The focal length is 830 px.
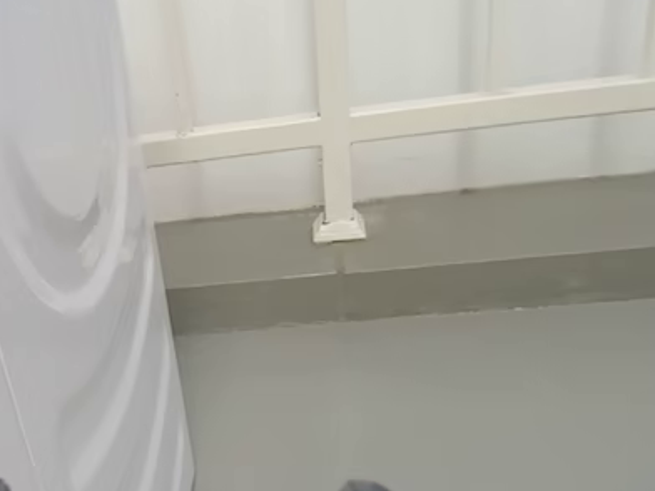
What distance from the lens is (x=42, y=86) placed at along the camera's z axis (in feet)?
1.36

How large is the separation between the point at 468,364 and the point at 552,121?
1.218 feet

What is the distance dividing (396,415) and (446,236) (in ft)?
0.95

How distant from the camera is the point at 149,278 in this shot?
0.64 m

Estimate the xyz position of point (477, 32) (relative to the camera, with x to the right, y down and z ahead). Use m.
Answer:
(0.170, -0.249, 1.082)

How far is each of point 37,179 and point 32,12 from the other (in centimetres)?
8.3

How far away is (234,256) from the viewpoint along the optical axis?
1.08 metres

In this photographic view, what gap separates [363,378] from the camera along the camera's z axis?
0.97 metres

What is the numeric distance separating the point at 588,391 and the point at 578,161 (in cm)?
38.8

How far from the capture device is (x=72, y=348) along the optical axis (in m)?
0.43

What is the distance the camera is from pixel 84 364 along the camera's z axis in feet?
1.46

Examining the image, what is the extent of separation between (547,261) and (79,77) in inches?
27.23

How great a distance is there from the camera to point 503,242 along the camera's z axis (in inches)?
42.16

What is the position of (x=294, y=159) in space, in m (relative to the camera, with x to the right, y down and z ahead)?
(-0.045, -0.111, 1.119)

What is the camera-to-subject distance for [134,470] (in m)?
0.54

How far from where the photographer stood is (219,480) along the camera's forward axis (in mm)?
797

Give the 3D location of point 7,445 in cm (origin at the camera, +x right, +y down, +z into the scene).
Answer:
(-13.6, 8.5, 32.8)

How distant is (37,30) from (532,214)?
0.83m
